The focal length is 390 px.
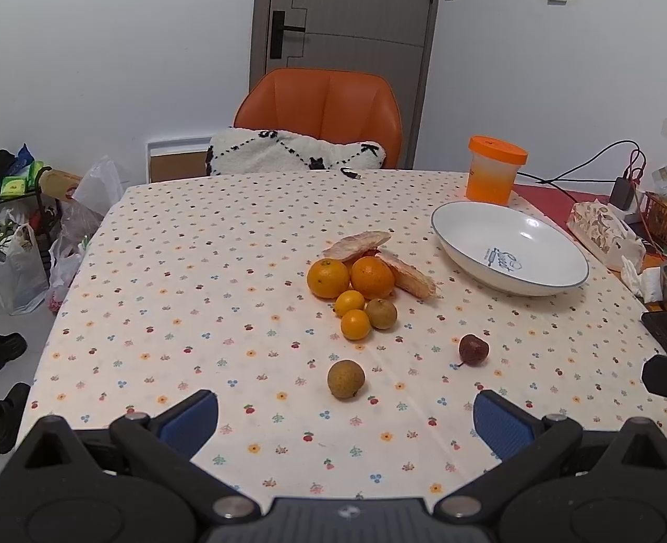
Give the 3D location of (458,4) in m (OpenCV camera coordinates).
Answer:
(0.549, -1.234, 1.404)

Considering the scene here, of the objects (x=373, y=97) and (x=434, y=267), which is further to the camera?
(x=373, y=97)

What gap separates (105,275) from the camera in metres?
0.365

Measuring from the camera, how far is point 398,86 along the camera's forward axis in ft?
5.824

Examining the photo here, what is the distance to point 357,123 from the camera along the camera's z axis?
103.8 cm

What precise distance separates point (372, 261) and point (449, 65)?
1627 mm

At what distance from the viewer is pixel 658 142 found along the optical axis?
70.4 cm

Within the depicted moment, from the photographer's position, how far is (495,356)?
31.1cm

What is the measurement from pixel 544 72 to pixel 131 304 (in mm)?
1359

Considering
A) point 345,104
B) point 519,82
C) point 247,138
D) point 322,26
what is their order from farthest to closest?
point 322,26, point 519,82, point 345,104, point 247,138

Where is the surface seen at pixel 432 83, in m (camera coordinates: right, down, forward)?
(0.481, -0.947, 1.734)

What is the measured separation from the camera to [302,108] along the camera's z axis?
1.044 m

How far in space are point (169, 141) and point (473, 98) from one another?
53.49 inches

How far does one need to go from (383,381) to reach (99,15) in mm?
1850

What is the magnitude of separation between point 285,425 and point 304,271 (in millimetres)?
187

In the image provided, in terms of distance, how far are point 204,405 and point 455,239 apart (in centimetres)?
40.2

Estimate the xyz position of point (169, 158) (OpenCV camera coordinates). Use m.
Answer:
(-0.729, -0.510, 1.570)

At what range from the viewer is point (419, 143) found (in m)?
1.949

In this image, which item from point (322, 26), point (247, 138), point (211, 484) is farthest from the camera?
point (322, 26)

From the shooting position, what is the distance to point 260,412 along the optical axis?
24.9 cm

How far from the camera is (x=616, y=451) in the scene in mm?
64

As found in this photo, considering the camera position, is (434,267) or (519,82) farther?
(519,82)

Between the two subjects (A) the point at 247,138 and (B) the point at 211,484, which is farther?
(A) the point at 247,138
